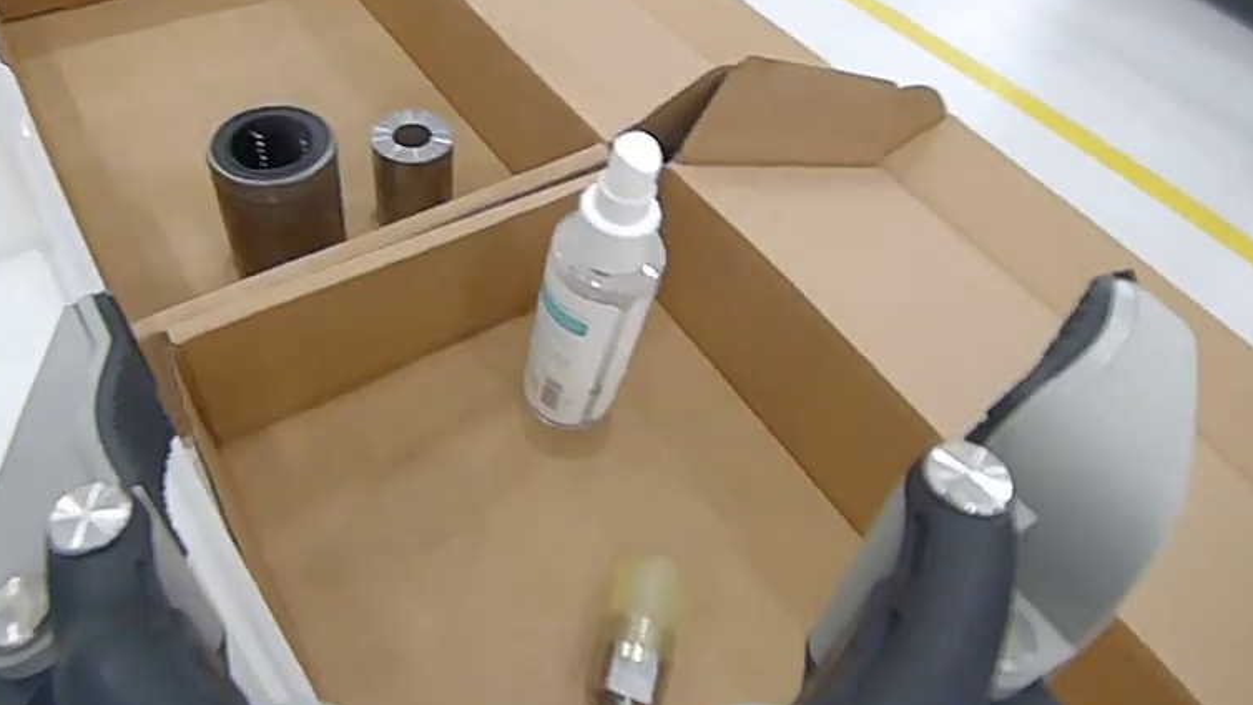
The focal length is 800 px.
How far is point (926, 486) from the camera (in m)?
0.083
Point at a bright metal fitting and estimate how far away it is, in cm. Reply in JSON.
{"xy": [633, 652], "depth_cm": 26.2}
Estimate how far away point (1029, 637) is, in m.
0.081
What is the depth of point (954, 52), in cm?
183.2
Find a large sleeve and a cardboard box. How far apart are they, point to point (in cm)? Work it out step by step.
Large sleeve: at (276, 202), depth ≈ 32.1 cm
Cardboard box: at (1194, 559), depth ≈ 29.4 cm
Offset in the image plane ≈ 38.8 cm
Depth offset = 32.1 - 29.4 = 2.7 cm
Distance = √(offset in the image plane² + depth offset²) = √(38.8² + 2.7²) = 38.9 cm
